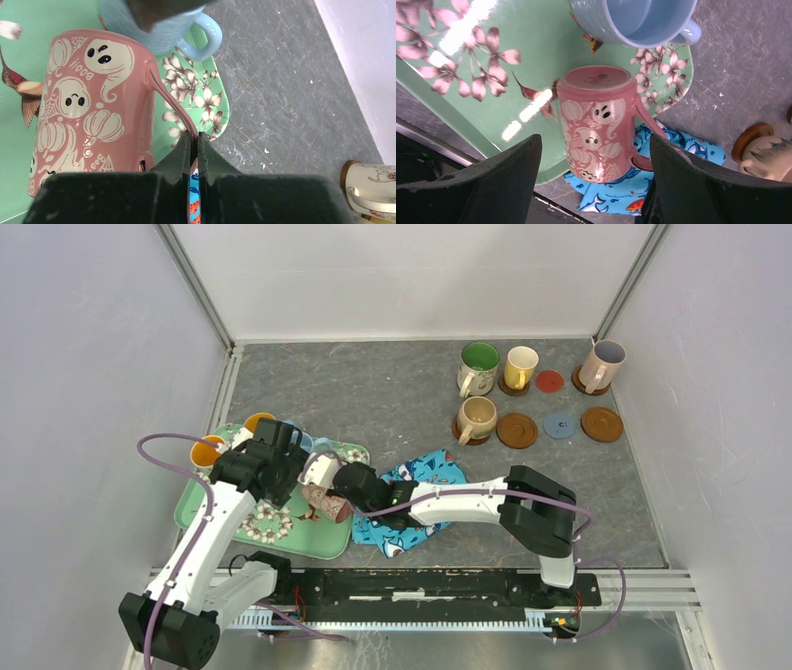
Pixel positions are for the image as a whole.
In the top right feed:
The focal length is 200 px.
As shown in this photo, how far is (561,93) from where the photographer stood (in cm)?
19.7

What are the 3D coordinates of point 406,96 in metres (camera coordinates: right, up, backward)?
(-0.203, 0.017, -0.213)

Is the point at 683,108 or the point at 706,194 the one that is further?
the point at 683,108

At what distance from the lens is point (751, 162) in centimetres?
41.3

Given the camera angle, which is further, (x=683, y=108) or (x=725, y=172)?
(x=683, y=108)

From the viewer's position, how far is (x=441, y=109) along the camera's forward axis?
21.7cm

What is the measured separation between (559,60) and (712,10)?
22.9 cm

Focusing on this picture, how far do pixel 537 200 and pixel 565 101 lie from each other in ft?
0.718

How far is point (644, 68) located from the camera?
0.935 ft

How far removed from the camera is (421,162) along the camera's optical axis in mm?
231

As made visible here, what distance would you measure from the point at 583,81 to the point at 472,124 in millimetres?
152

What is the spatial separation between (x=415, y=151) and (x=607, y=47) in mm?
259

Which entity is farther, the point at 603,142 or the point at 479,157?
the point at 479,157

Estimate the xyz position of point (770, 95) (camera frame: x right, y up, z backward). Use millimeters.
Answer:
(357, 36, -412)

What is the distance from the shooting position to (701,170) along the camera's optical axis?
7.9 centimetres

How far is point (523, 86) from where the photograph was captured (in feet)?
0.799

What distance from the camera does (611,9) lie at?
0.235 m
